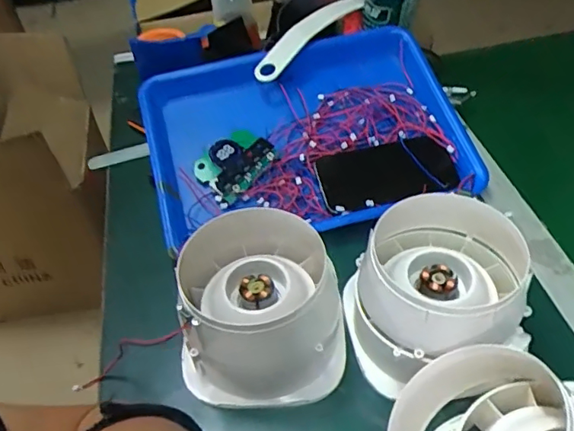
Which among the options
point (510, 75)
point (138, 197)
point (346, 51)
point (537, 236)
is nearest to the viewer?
point (537, 236)

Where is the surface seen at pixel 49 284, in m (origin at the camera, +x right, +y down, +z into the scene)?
(-0.559, 0.162, 1.248)

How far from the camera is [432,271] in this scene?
16.42 inches

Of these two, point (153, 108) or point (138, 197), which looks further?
point (138, 197)

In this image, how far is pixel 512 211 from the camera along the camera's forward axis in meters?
0.536

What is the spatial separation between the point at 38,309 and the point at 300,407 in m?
1.090

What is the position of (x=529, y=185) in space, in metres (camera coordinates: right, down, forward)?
(0.432, -0.054, 0.943)

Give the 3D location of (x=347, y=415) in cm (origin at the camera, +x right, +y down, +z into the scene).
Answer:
(4.7, 15.4, 40.8)

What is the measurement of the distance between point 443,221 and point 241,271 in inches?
6.99

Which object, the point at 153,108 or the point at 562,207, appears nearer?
the point at 153,108

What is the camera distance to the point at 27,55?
1227mm

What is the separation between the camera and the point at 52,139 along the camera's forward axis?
1288 mm

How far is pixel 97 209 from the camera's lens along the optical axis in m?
1.121

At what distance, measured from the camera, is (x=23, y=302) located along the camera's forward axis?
4.213 ft

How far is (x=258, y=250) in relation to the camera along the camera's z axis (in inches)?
18.18

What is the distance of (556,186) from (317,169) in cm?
56.5

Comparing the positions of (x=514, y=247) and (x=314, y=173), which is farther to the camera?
(x=314, y=173)

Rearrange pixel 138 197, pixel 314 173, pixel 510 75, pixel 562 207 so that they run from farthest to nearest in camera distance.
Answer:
pixel 562 207 → pixel 510 75 → pixel 138 197 → pixel 314 173

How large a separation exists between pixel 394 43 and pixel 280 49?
0.140 metres

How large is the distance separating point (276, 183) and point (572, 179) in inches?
24.59

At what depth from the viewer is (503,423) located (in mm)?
350

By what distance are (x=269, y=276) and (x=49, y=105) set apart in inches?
41.25

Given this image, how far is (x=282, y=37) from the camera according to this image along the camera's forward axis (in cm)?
63.6
